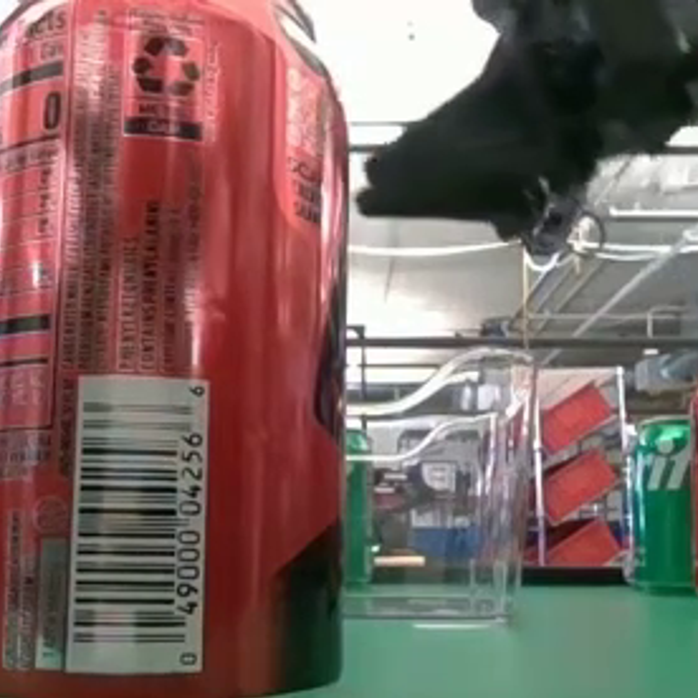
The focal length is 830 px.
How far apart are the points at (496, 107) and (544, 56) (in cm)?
2.7
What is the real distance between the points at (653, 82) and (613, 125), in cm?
2.8
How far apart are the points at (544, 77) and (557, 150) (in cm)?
2.8
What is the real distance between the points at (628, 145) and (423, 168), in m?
0.096
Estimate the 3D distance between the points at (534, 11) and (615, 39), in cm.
10.2
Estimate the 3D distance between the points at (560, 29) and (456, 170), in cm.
7.3
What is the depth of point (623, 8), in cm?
27.2
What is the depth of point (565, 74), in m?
0.312
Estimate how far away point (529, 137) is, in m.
0.326
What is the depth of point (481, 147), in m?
0.331
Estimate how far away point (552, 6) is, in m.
0.344
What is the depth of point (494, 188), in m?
0.386
